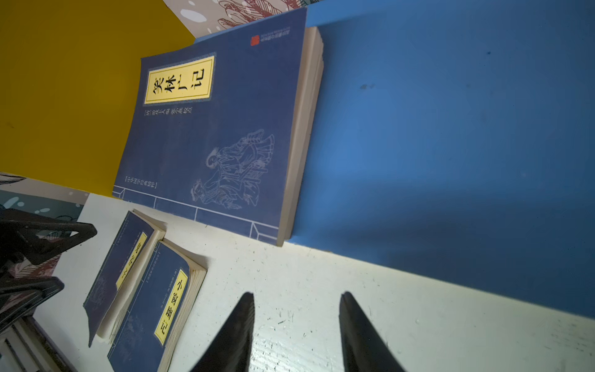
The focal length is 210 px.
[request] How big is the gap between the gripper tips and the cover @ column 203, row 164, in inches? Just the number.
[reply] 4.2
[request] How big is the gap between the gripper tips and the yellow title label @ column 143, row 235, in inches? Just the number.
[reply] 15.9
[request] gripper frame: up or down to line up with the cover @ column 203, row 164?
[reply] up
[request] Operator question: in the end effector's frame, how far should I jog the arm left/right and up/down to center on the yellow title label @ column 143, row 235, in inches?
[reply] left by 10.9; down by 6.5
